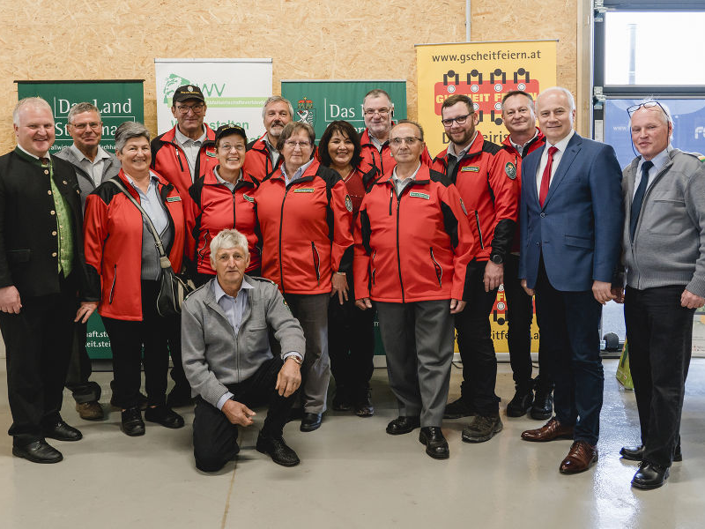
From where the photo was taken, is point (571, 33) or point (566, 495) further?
point (571, 33)

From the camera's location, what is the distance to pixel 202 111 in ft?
12.8

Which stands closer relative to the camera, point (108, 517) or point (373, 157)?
point (108, 517)

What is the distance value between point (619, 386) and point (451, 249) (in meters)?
1.91

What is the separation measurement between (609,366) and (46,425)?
388 centimetres

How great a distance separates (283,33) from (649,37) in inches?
123

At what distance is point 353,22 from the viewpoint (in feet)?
17.2

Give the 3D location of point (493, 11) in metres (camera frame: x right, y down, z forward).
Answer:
(1.15, -2.05, 5.27)

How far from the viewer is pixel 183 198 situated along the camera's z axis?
368cm

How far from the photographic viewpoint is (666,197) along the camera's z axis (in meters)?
2.68

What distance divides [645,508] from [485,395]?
966 mm

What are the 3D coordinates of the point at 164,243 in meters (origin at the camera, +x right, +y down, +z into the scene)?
(-0.98, -0.11, 3.36)

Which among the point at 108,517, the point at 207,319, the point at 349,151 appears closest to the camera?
the point at 108,517

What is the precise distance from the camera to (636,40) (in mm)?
5566

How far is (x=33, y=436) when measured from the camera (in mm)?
3104

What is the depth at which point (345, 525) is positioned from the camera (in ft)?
8.00

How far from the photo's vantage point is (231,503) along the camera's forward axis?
2.61 meters

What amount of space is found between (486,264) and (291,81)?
8.11ft

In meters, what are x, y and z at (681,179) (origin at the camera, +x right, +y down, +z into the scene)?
(1.34, -0.35, 2.66)

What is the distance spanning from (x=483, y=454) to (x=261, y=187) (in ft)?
5.78

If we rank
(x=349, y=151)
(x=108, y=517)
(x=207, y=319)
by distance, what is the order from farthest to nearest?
(x=349, y=151), (x=207, y=319), (x=108, y=517)

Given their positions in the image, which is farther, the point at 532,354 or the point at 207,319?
the point at 532,354

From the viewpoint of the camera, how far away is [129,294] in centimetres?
327
